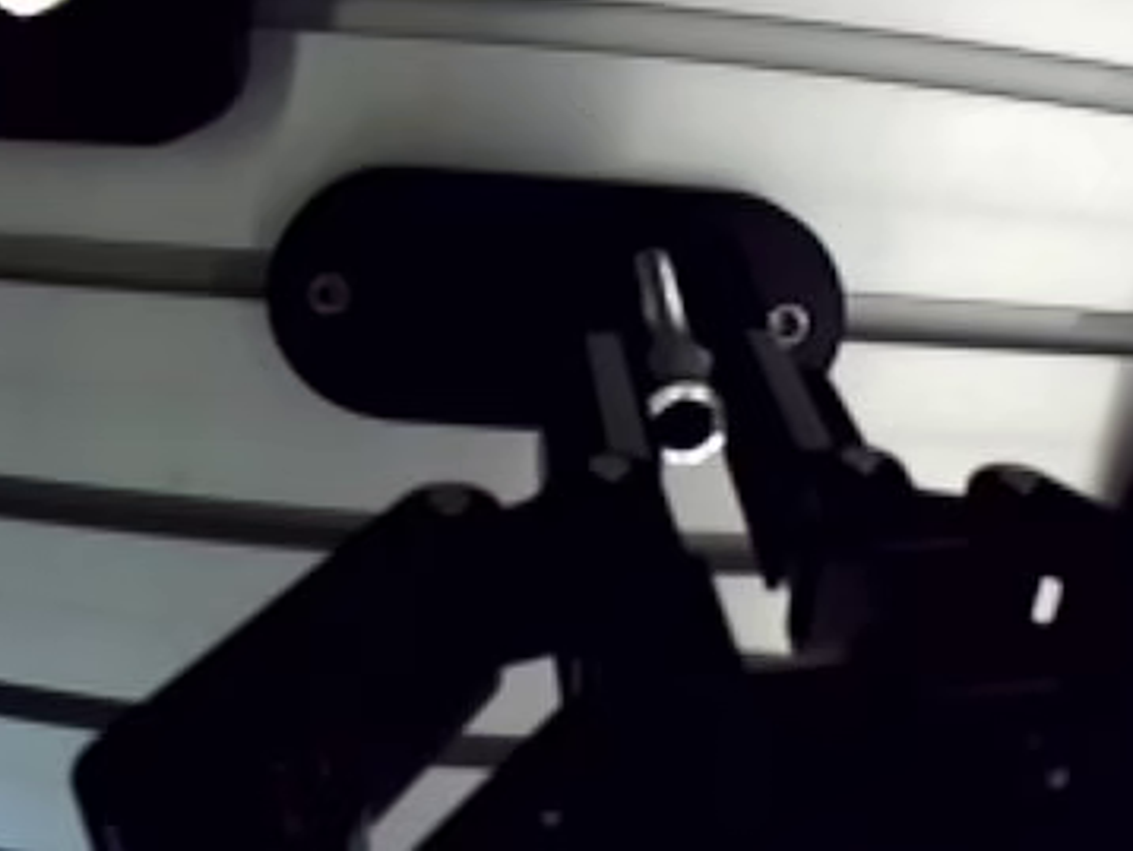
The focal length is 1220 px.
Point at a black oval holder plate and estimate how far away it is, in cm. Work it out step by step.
Position in the image: (450, 273)
Edge pixels: (267, 286), (842, 322)
Span in pixels = √((842 - 267)² + (322 - 286)²) = 576 px
Actual span ≈ 10.4 cm
Depth = focal length · actual span / span in pixels = 1220 · 10.4 / 576 = 22.0 cm
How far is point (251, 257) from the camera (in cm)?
22.6
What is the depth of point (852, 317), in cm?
23.2
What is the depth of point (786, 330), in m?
0.216
